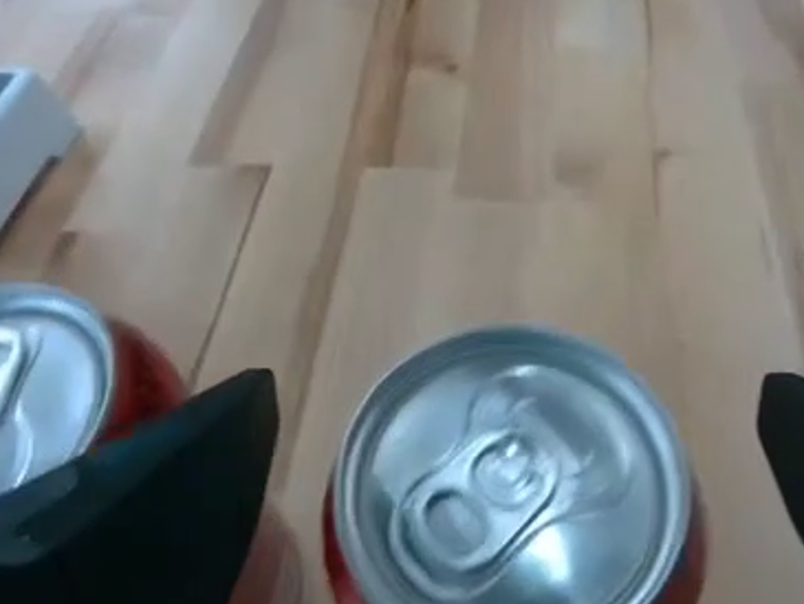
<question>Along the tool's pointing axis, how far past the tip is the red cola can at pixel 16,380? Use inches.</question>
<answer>0.6in</answer>
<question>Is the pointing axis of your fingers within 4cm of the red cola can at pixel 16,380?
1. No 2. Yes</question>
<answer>1</answer>
